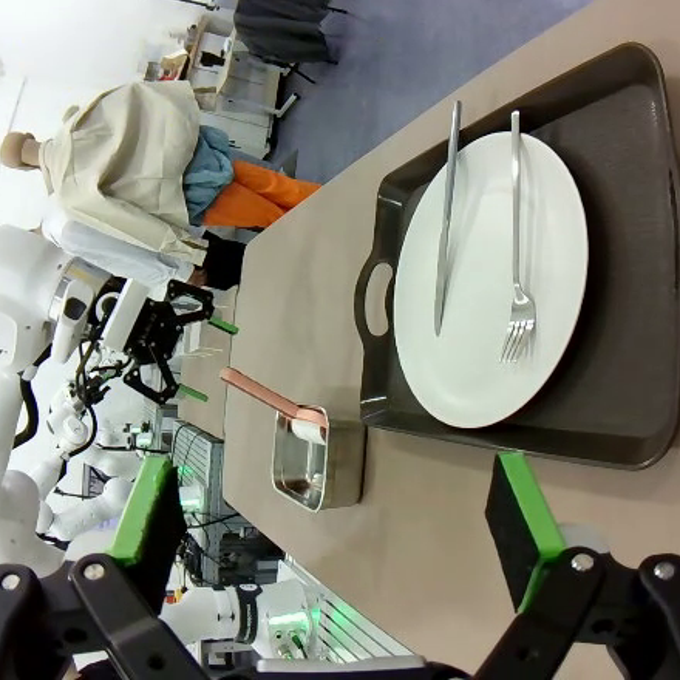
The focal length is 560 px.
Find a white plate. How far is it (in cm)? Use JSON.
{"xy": [458, 377], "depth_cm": 49.4}
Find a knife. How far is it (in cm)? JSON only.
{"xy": [458, 107], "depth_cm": 50.6}
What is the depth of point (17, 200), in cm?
414.2
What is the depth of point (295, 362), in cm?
91.4
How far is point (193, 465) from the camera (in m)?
2.394
